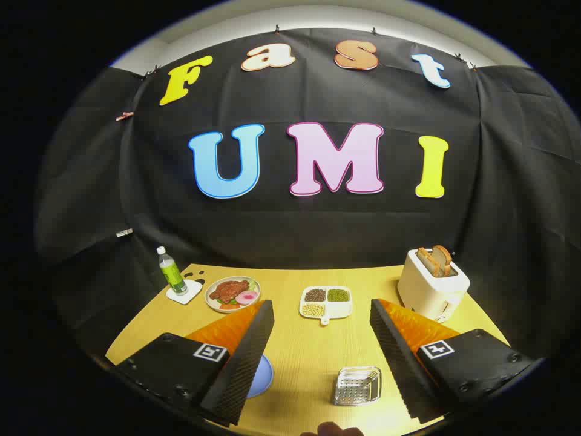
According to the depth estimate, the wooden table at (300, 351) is thirty-eight centimetres from the camera.
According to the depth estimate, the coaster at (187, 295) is sixty-four centimetres from the camera.
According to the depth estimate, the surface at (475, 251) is sixty-six centimetres from the camera.
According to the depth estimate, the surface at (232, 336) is nine centimetres from the camera.
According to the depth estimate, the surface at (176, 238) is eighty-nine centimetres from the camera.
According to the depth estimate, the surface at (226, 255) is eighty-seven centimetres from the camera.
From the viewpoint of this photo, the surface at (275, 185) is seventy-four centimetres away.
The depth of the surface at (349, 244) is seventy-eight centimetres.
